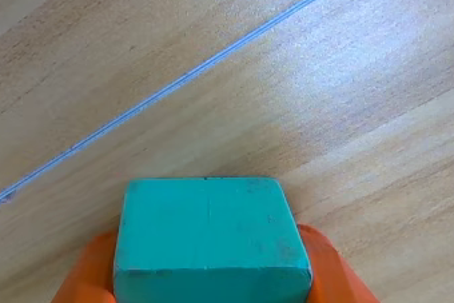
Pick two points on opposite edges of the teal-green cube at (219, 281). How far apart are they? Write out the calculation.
True span ≈ 4.0 cm
Opposite edges: (114, 281), (310, 281)
Apparent span = 310 - 114 = 196 px
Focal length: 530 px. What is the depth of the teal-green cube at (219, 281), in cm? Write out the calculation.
Depth = focal length × true span / apparent span = 530 × 4.0 / 196 = 10.8 cm
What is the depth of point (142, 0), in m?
0.117
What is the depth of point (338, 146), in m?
0.134
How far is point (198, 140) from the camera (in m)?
0.134
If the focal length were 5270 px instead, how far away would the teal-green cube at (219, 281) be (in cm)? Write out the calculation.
Depth = focal length × true span / apparent span = 5270 × 4.0 / 196 = 107.6 cm
